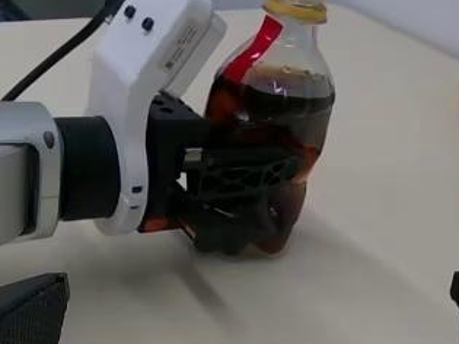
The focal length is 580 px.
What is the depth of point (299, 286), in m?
0.33
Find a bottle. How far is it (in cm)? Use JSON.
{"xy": [273, 94], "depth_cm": 27.8}
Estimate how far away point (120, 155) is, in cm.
25.2
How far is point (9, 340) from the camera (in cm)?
7.6
